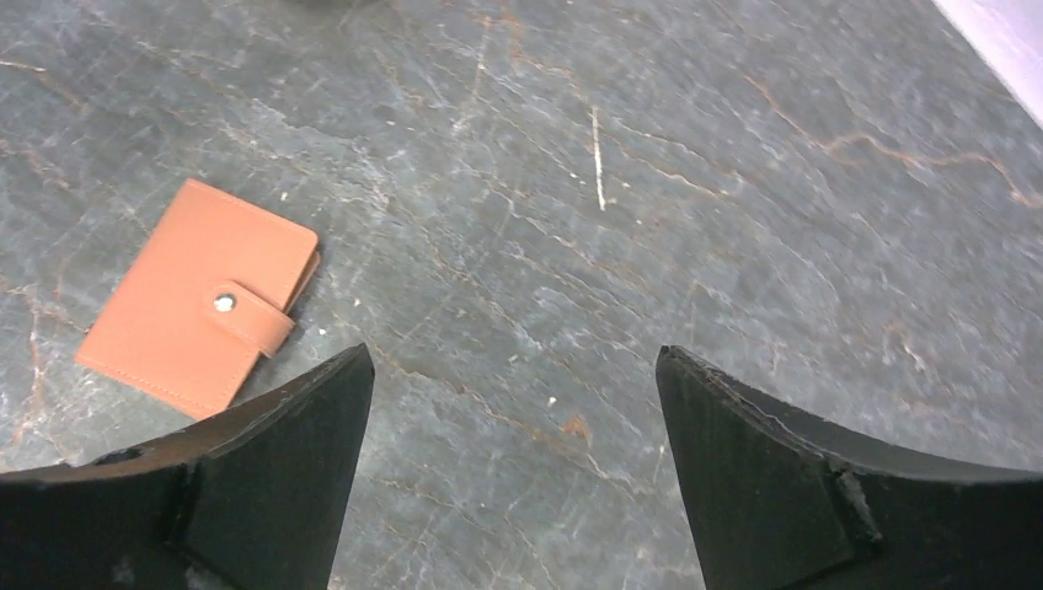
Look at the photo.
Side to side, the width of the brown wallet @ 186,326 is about 0.083 meters.
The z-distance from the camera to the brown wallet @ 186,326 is 0.260 meters.
